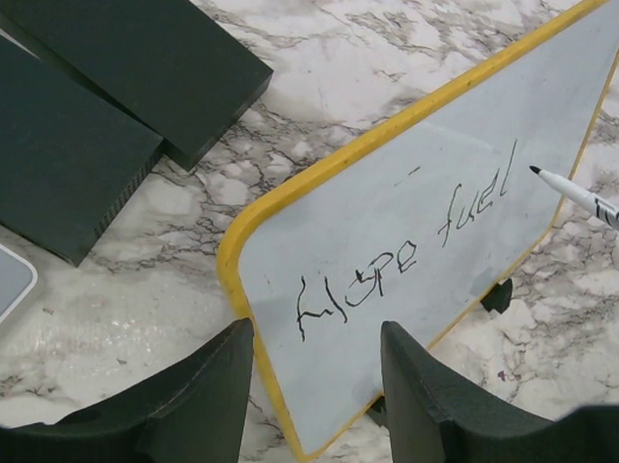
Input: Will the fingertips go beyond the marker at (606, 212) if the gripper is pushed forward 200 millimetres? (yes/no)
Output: yes
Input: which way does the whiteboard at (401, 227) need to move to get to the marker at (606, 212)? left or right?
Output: right
